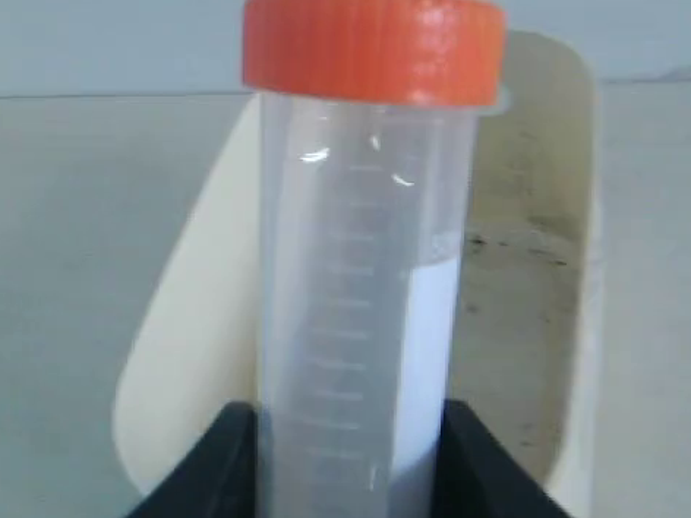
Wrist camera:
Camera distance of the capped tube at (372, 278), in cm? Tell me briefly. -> I'd say 9.2 cm.
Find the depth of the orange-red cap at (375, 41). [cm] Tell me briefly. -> Around 8.3 cm.
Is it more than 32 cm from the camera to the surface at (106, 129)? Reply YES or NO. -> YES
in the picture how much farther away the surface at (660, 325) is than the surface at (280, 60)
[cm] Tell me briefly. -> Depth difference is 29.2 cm.
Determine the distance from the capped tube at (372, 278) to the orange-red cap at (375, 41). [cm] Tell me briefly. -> Looks like 2.9 cm.
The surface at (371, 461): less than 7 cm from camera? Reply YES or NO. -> NO
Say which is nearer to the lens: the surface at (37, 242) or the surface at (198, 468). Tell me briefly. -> The surface at (198, 468), I think.
